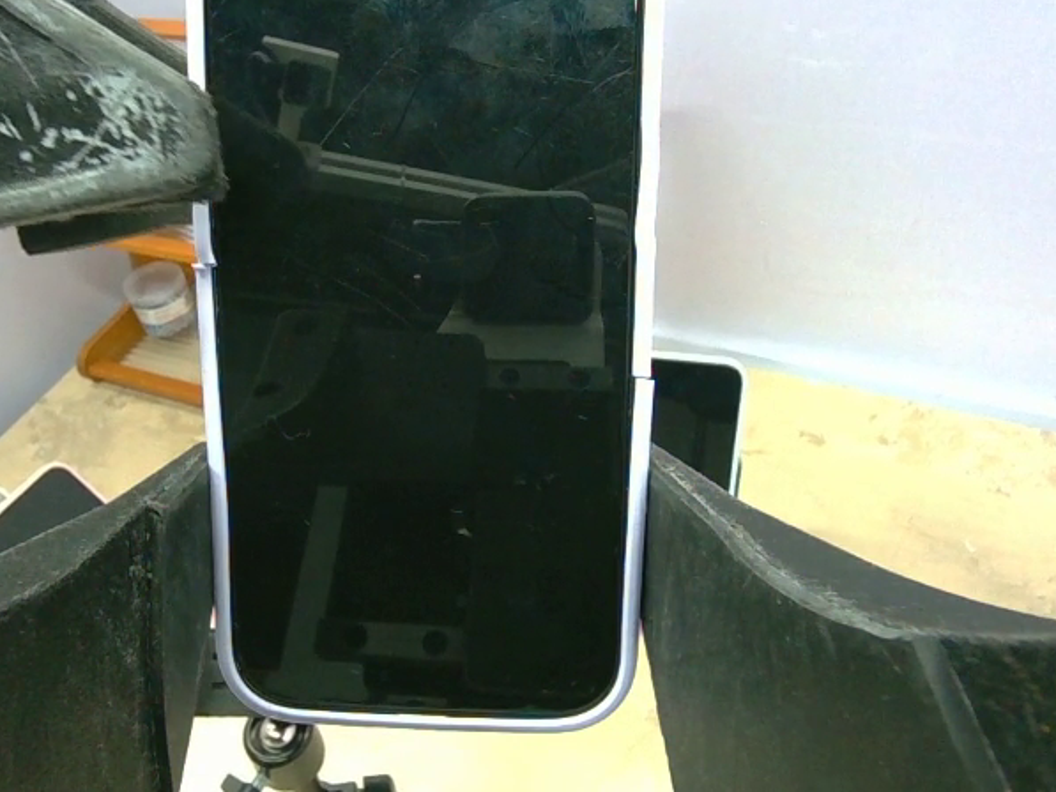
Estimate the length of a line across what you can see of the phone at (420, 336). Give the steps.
Actual size ≈ 7.2 cm
Opposite edges: (202, 336), (648, 336)
Size in the image = 648 - 202 = 446 px
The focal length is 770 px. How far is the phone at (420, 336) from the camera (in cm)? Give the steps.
Distance = focal length × actual size / size in the image = 770 × 7.2 / 446 = 12.4 cm
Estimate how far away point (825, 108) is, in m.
0.555
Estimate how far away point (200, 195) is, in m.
0.106
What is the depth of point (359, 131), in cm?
11.9
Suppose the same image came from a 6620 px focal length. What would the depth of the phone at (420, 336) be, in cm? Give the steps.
Distance = focal length × actual size / size in the image = 6620 × 7.2 / 446 = 106.9 cm
